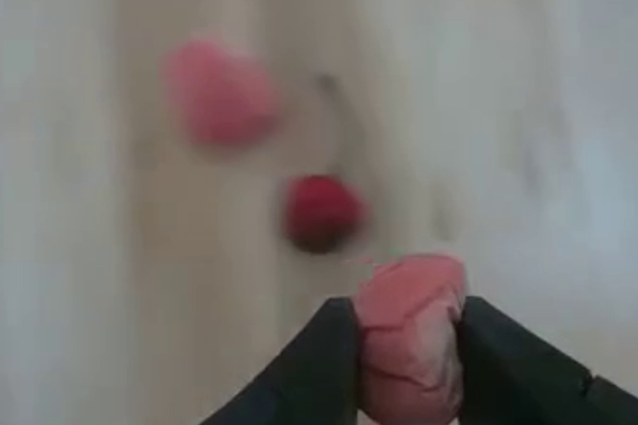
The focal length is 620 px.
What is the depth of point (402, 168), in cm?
18.0
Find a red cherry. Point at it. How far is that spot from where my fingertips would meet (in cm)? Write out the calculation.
Where the fingertips would meet: at (403, 318), depth: about 10.9 cm
Red cherry: at (323, 212), depth: about 16.4 cm
Forward = object depth - fingertip depth = 16.4 - 10.9 = 5.5 cm
Right of the fingertips: about -1.6 cm
Down from the fingertips: about -1.9 cm
Straight-line distance = sqrt(forward^2 + right^2 + down^2) = sqrt(5.5^2 + (-1.6)^2 + (-1.9)^2) = 6.0 cm
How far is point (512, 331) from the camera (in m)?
0.089
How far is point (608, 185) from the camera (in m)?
0.171
